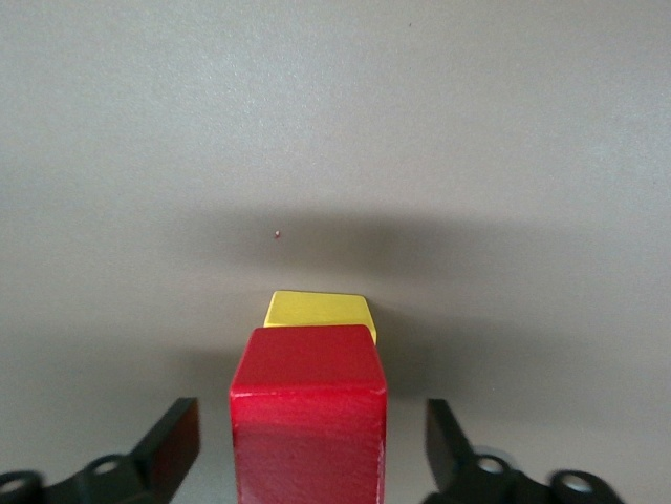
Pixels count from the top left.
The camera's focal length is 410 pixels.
1. Find out if the yellow cube @ (318, 311) is farther than 0.4 m from the camera
no
2. camera to the deep red block @ (308, 420) distance pls
I need it in m.
0.122
3. Tell me which of pixel (362, 289) and pixel (330, 350) sits nearer to the lens.
pixel (330, 350)
4. Does pixel (328, 63) fall at a range of less than 0.3 m from the camera?
yes
5. depth check: pixel (39, 35) beyond pixel (86, 328)?
no
